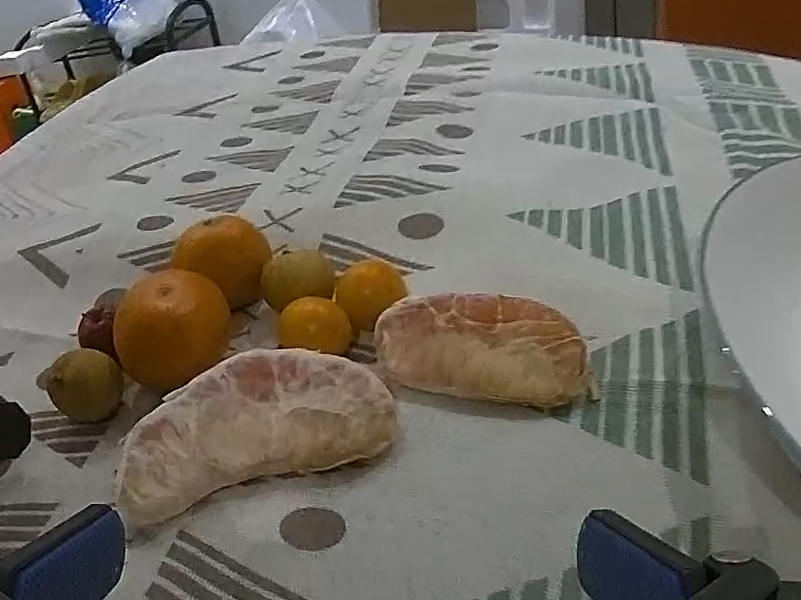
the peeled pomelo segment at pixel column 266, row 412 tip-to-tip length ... 3.4 inches
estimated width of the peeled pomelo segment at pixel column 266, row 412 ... 1.6 inches
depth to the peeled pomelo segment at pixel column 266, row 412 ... 8.5 inches
